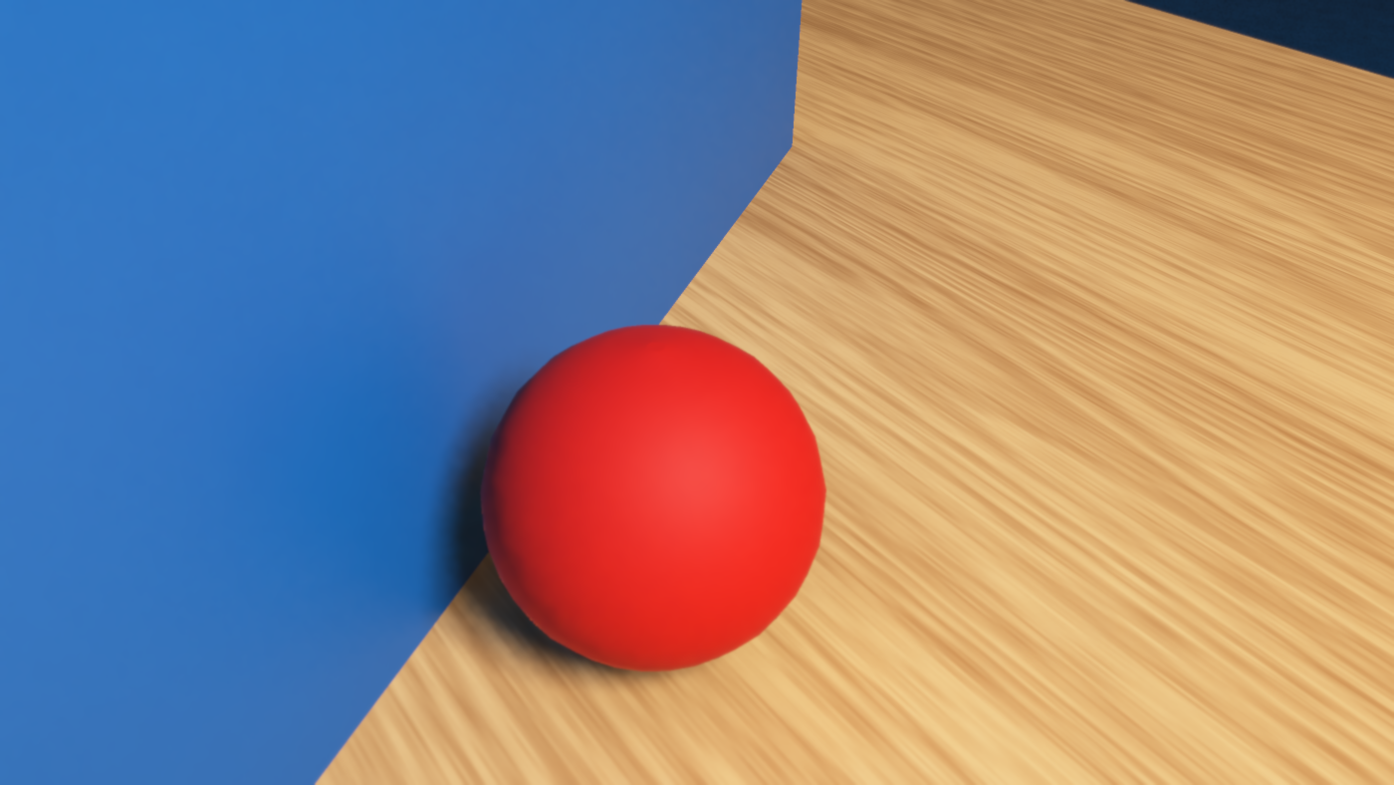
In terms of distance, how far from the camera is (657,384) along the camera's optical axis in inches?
6.52

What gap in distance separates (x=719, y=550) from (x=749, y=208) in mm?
187

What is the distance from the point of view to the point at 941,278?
304 millimetres

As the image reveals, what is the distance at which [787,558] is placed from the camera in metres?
0.169

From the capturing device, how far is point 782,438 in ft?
0.556

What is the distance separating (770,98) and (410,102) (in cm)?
19.2

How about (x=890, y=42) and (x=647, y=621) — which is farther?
(x=890, y=42)

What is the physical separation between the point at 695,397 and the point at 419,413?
0.134 feet

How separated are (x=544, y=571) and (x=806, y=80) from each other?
0.981ft

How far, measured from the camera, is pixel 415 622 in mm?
190

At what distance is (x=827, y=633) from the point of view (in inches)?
7.75

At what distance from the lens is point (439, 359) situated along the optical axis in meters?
0.181

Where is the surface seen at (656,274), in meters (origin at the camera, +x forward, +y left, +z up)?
(0.272, 0.009, 0.025)

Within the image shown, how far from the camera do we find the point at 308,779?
0.549 ft

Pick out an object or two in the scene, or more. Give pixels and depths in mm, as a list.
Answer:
- ball (653, 497): 160 mm

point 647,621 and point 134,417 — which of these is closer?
point 134,417

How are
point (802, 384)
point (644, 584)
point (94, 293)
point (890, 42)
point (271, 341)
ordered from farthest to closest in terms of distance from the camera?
point (890, 42) → point (802, 384) → point (644, 584) → point (271, 341) → point (94, 293)

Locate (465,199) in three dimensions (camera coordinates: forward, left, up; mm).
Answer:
(180, 33, 27)
